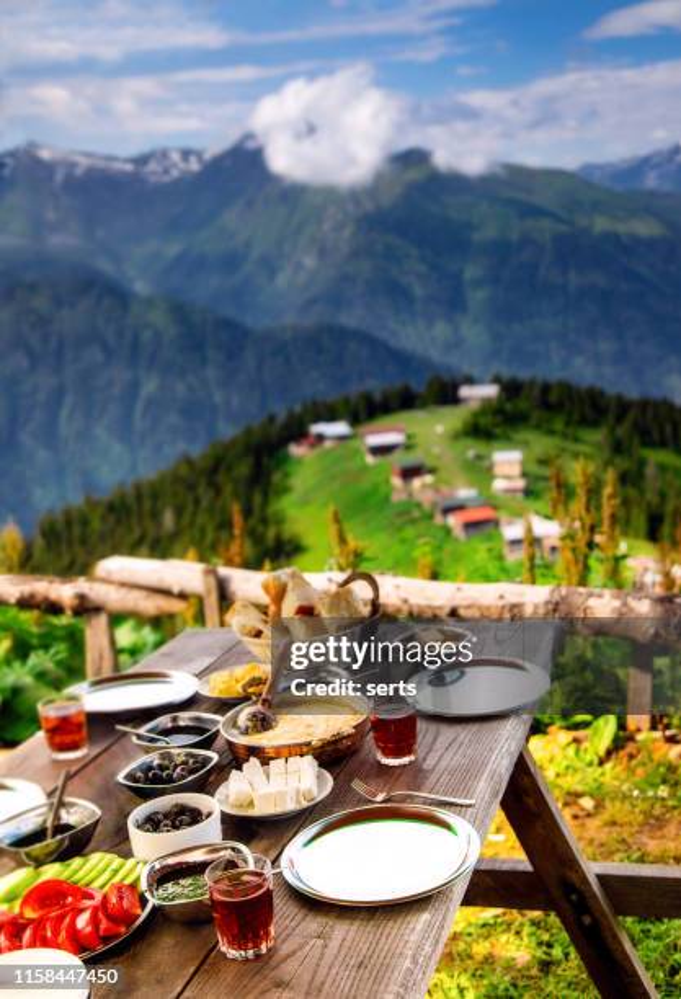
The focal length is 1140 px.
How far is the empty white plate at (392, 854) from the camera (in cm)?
159.1
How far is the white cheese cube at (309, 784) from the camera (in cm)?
178.5
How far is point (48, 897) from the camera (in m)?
1.495
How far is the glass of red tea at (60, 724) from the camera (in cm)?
220.9
